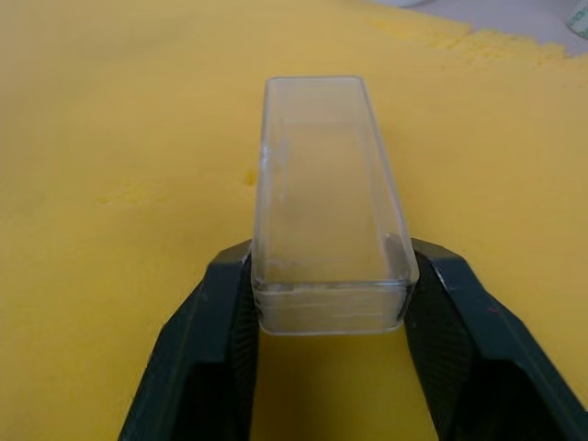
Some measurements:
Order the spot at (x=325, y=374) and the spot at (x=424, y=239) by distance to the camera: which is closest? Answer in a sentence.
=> Between the spot at (x=325, y=374) and the spot at (x=424, y=239), the one more in the foreground is the spot at (x=325, y=374).
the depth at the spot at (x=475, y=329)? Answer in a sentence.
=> From the lens, the spot at (x=475, y=329) is about 0.061 metres away.
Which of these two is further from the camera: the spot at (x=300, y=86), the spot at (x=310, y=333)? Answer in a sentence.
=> Depth comparison of the spot at (x=300, y=86) and the spot at (x=310, y=333): the farther is the spot at (x=300, y=86).
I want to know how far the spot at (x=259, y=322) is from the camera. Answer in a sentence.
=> Along the camera's viewing axis, the spot at (x=259, y=322) is 0.081 metres out.
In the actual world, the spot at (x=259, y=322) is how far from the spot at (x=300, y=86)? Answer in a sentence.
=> The direct distance between the spot at (x=259, y=322) and the spot at (x=300, y=86) works out to 0.082 metres.
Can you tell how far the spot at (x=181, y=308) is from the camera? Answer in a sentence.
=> From the viewpoint of this photo, the spot at (x=181, y=308) is 0.067 metres away.
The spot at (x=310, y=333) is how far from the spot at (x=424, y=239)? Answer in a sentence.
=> The distance of the spot at (x=424, y=239) from the spot at (x=310, y=333) is about 0.046 metres.
